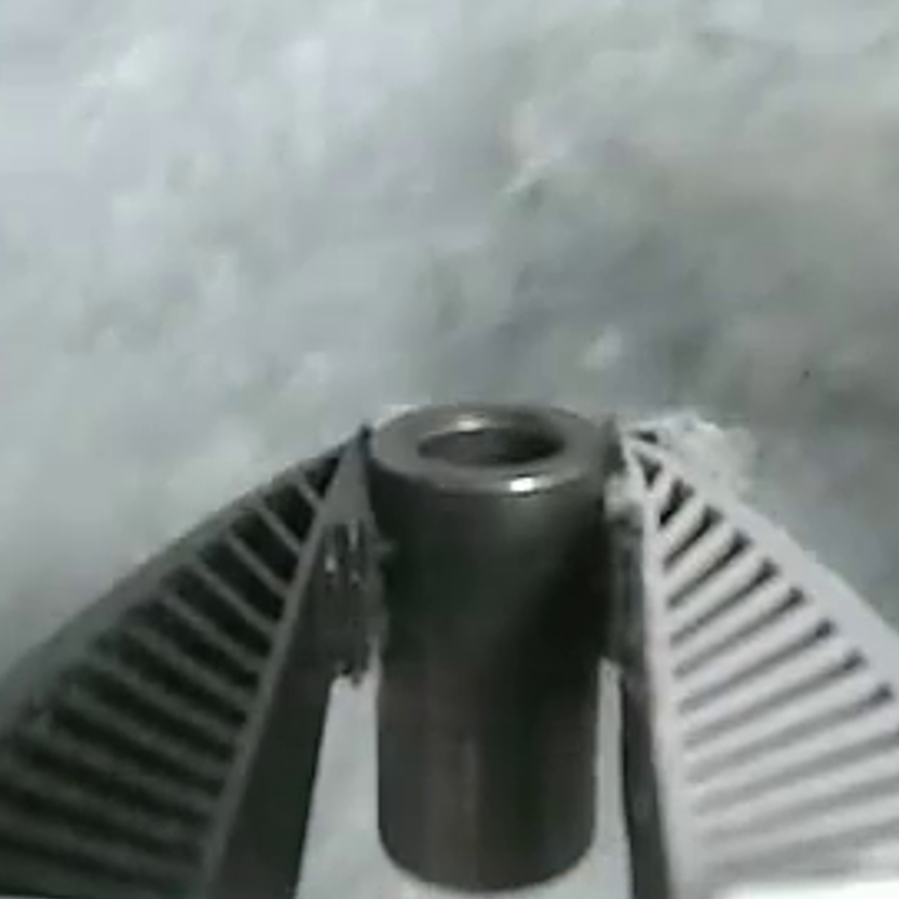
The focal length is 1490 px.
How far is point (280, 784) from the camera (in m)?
0.097
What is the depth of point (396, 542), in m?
0.123
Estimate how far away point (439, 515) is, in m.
0.120
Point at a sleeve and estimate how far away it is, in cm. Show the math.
Pixel: (485, 648)
Edge pixels: (489, 406), (489, 890)
Apparent span = 890 - 406 = 484 px
Actual span ≈ 4.1 cm
Depth = focal length × actual span / apparent span = 1490 × 4.1 / 484 = 12.6 cm
